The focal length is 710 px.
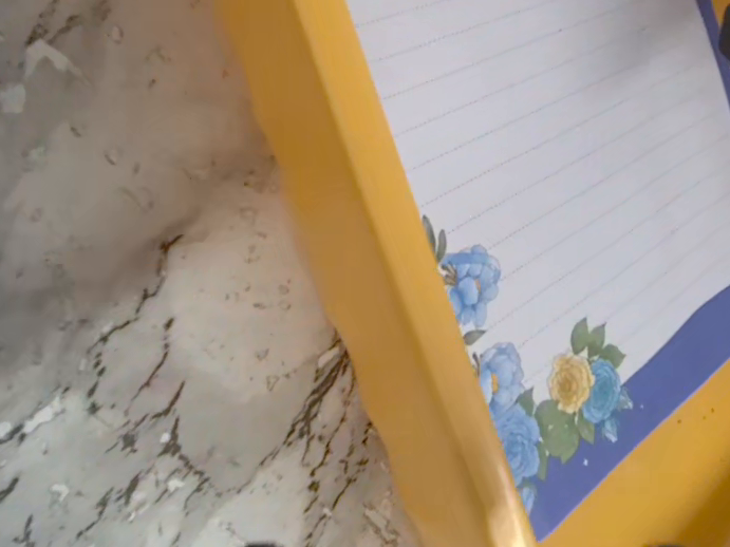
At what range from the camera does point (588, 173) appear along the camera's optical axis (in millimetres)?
213

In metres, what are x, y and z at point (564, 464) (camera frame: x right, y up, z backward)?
(0.059, -0.051, -0.209)

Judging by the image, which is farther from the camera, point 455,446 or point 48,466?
point 48,466

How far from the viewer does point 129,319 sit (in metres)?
0.158

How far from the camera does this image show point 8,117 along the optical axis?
146 mm

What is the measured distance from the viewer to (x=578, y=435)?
0.694ft

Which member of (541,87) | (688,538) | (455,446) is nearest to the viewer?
(455,446)

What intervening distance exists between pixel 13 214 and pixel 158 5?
51mm

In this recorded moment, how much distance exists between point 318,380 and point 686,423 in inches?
5.44

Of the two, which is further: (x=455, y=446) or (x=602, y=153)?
(x=602, y=153)

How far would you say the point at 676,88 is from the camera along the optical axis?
23.4 cm

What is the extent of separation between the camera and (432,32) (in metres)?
0.185

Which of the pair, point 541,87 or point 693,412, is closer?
point 541,87

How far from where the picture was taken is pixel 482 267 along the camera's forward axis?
194 mm

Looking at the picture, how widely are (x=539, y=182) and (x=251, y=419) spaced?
0.100 metres

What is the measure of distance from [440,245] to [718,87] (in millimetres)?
141

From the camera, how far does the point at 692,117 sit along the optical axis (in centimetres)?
23.9

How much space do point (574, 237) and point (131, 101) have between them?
0.128 meters

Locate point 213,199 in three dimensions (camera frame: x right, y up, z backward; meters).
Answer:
(-0.033, 0.017, -0.166)

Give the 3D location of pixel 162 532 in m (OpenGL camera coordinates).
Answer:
(-0.040, -0.048, -0.161)

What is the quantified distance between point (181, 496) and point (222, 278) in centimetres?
4.3

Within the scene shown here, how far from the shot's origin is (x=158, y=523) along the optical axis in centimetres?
16.1

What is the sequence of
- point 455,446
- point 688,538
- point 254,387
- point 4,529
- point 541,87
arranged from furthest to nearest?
1. point 688,538
2. point 541,87
3. point 254,387
4. point 4,529
5. point 455,446
